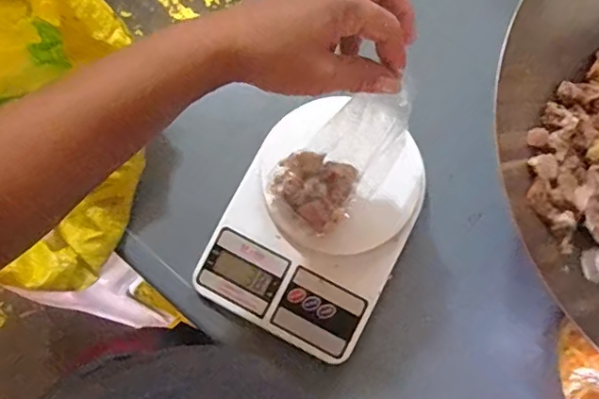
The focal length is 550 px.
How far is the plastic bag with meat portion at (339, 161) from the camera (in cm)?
43.6
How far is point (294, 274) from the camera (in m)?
0.462
